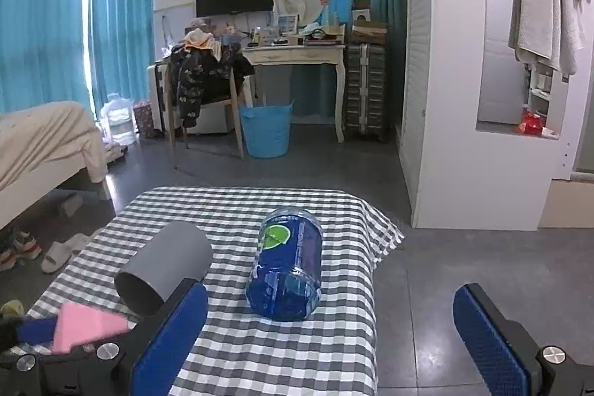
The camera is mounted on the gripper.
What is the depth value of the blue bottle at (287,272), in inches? The depth is 10.6 inches.
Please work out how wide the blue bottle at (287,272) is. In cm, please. Roughly 6.2 centimetres.
